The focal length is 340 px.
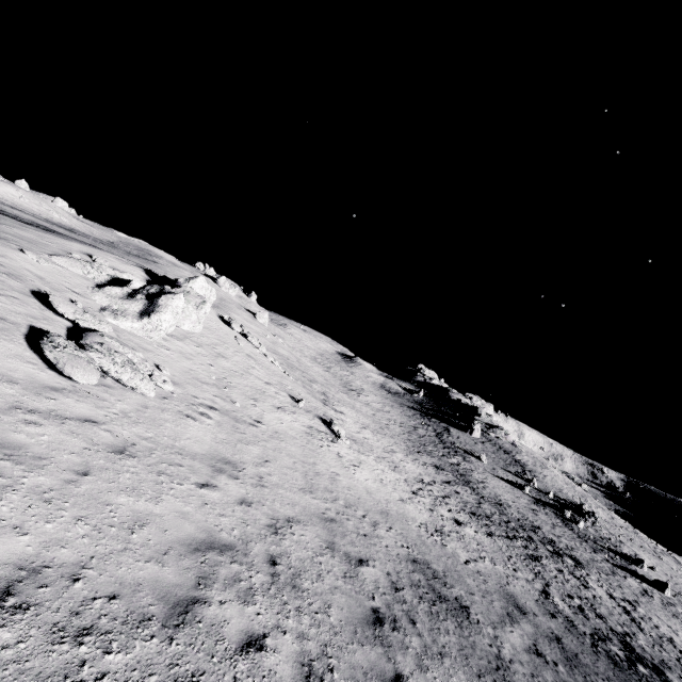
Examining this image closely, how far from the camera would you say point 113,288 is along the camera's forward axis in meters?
16.0

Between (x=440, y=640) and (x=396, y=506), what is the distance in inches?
384

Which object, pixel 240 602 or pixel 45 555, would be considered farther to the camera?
pixel 240 602

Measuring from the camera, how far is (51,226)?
1248 inches

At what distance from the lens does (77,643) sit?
12.2ft

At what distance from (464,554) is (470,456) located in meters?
44.6

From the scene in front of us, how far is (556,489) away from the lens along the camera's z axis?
59.0 meters

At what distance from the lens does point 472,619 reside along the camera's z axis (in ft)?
35.3

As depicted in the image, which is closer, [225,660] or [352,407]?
[225,660]

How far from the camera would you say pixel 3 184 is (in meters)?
38.6

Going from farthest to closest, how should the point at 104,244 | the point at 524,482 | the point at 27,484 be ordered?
the point at 524,482 > the point at 104,244 > the point at 27,484

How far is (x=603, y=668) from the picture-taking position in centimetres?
1233

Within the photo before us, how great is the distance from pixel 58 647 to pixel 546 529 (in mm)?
41896

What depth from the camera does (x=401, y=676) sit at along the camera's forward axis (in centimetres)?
638

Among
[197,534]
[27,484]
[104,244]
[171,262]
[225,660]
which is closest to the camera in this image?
[225,660]

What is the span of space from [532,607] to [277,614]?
14.5 metres

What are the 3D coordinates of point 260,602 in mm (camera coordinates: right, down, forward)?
(-1414, 4597, 5992)

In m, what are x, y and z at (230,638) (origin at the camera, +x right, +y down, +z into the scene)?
(-1.59, 4.29, 4.91)

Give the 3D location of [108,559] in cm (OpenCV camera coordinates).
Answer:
(-338, 318, 495)

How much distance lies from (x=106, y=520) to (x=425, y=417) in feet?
242

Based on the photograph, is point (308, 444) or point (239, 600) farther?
point (308, 444)

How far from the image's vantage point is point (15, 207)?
117 ft

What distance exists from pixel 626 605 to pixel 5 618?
32249 mm
